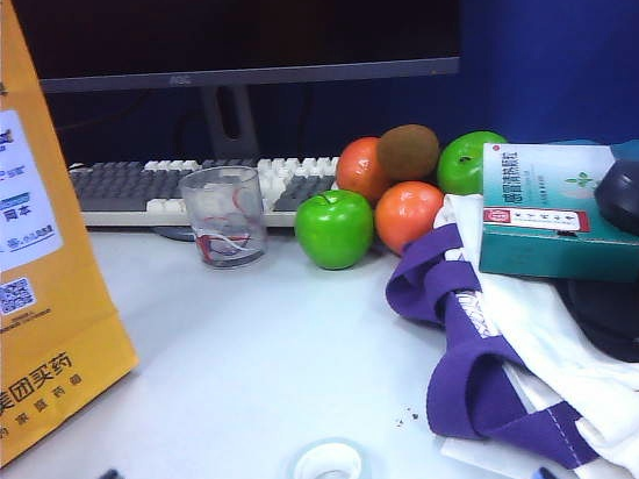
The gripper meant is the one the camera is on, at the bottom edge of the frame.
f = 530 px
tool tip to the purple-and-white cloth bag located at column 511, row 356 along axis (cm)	17.1
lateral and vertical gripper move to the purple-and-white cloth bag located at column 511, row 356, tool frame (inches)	right: 3.2 / down: 4.6
